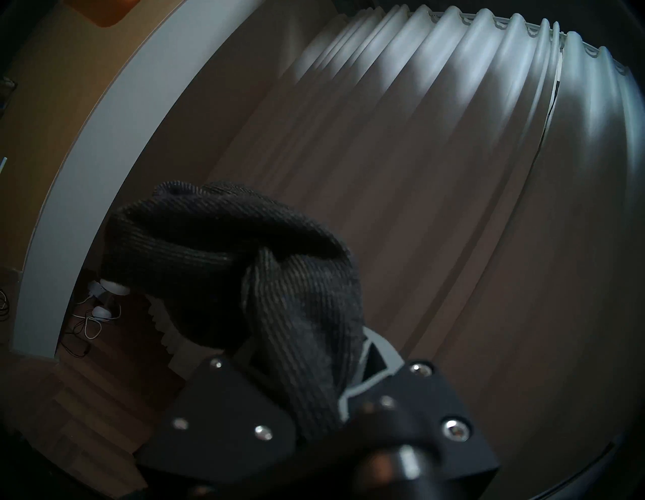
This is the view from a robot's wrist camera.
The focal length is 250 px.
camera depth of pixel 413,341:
0.79m.
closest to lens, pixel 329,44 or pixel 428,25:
Pixel 428,25.
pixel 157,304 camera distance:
1.59m.
